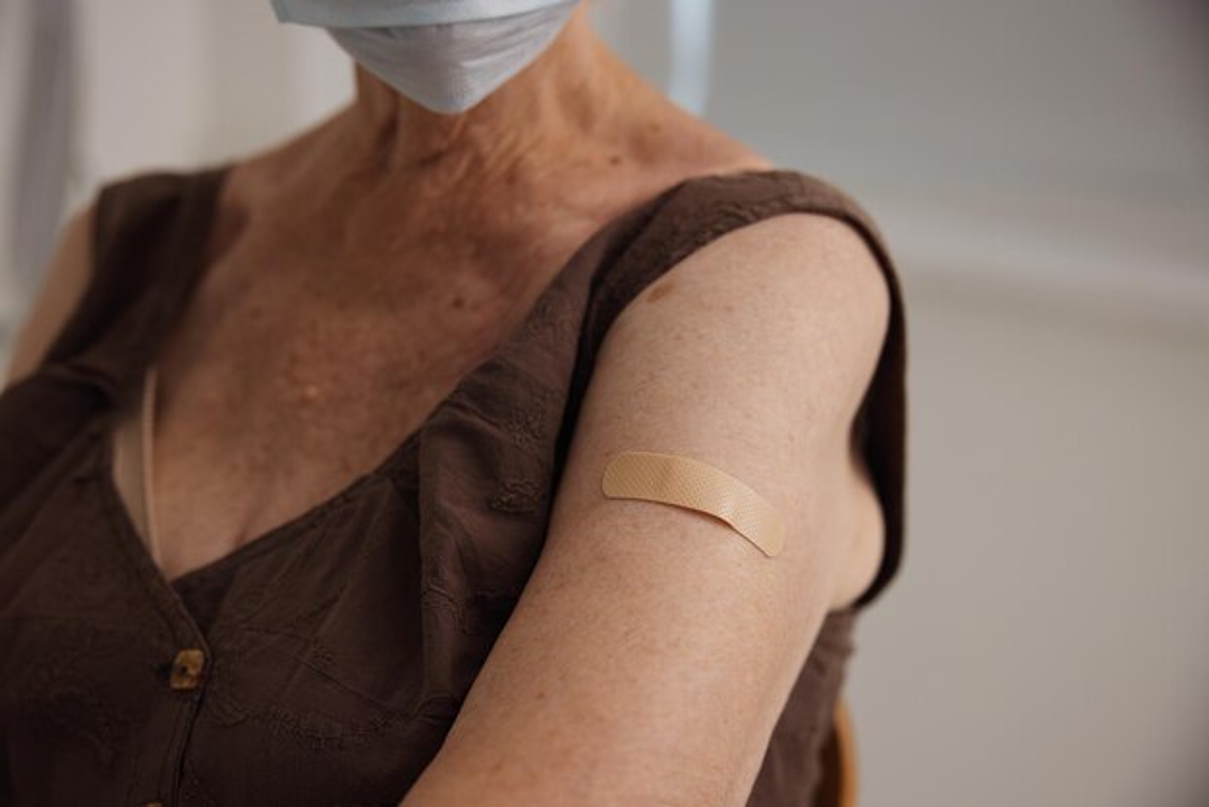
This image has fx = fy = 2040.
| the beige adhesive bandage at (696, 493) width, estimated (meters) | 0.02 |
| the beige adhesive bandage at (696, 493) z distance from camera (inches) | 31 |
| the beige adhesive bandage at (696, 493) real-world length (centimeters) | 7 |
